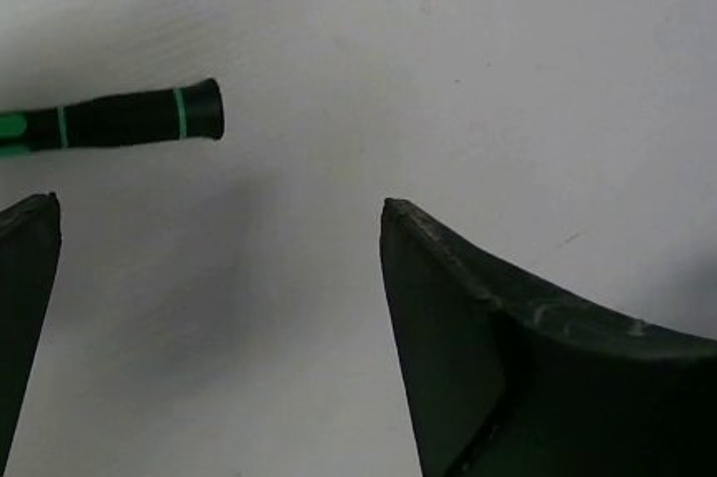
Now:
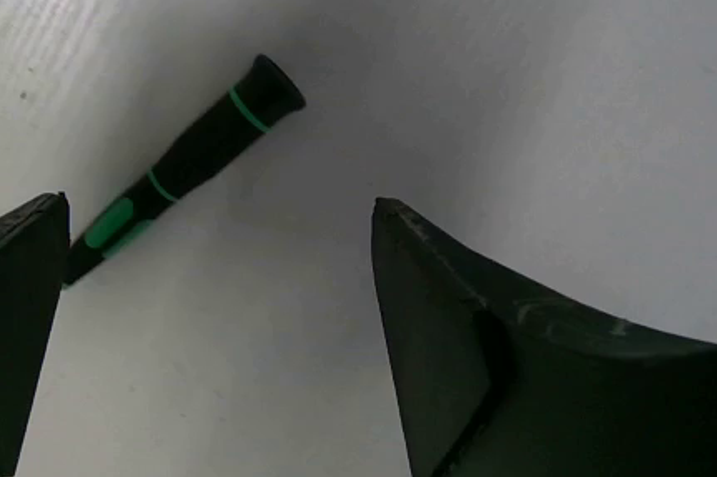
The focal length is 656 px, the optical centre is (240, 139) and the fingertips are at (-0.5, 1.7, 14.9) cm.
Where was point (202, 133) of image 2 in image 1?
[128, 107]
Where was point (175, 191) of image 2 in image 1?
[73, 138]
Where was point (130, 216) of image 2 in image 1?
[15, 135]
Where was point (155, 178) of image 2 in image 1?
[63, 117]
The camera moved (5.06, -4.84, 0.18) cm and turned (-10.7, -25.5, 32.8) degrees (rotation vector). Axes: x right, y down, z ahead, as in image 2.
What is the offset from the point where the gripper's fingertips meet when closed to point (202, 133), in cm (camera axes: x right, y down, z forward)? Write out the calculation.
Match in image 1: (128, 107)
Lens distortion: small
Corrected for the turn = (128, 107) rotated by (10.7, 25.5, -32.8) degrees = (375, -31)
Shift in x = 375 - 202 = 173 px
Pixels from centre = 375 - 240 = 135 px
Depth = (focal length · move right - pixels from centre · move ahead) / shift = (656 · 5.06 - 135 · 0.18) / 173 = (3319.36 - 24.3) / 173 = 3295.06 / 173 = 19.0 cm
Right of the camera = (x - centre x) · depth / focal length = (202 - 240) · 19.0 / 656 = -1.1 cm
Down from the camera = (y - centre y) · depth / focal length = (133 - 139) · 19.0 / 656 = -0.2 cm
Offset = (right, down, depth) - fingertips = (-1.1, -0.2, 19.0) - (-0.5, 1.7, 14.9) = (-0.6, -1.9, 4.1) cm
Is that point where the fingertips would close? no
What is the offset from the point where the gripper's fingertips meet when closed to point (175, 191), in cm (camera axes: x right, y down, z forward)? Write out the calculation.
Match in image 1: (73, 138)
Lens distortion: small
Corrected for the turn = (73, 138) rotated by (10.7, 25.5, -32.8) degrees = (346, 28)
Shift in x = 346 - 175 = 171 px
Pixels from centre = 346 - 240 = 106 px
Depth = (focal length · move right - pixels from centre · move ahead) / shift = (656 · 5.06 - 106 · 0.18) / 171 = (3319.36 - 19.08) / 171 = 3300.28 / 171 = 19.3 cm
Right of the camera = (x - centre x) · depth / focal length = (175 - 240) · 19.3 / 656 = -1.9 cm
Down from the camera = (y - centre y) · depth / focal length = (191 - 139) · 19.3 / 656 = 1.5 cm
Offset = (right, down, depth) - fingertips = (-1.9, 1.5, 19.3) - (-0.5, 1.7, 14.9) = (-1.4, -0.2, 4.4) cm
Is that point where the fingertips would close? no
